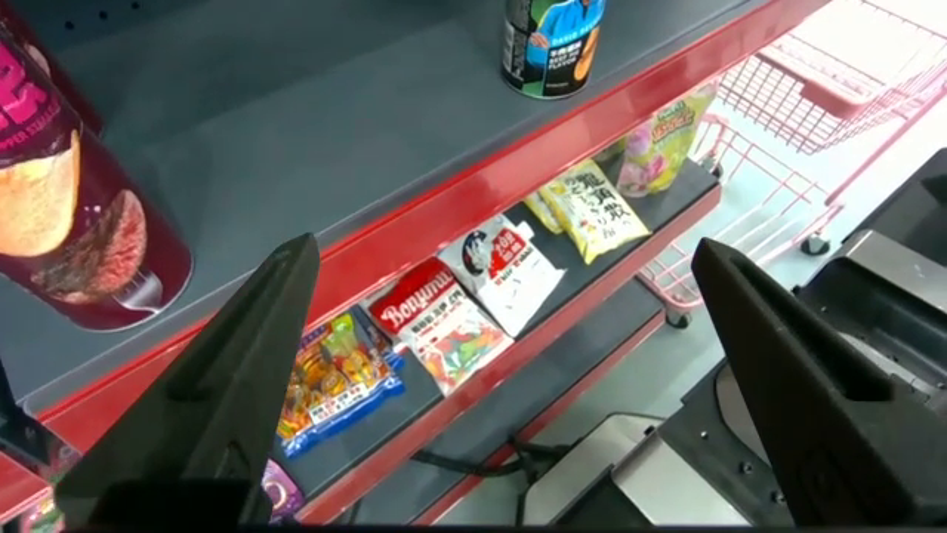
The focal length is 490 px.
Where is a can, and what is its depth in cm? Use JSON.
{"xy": [551, 31], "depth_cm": 30.7}
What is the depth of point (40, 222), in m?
0.184
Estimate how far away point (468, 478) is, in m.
0.979
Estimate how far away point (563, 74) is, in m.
0.333
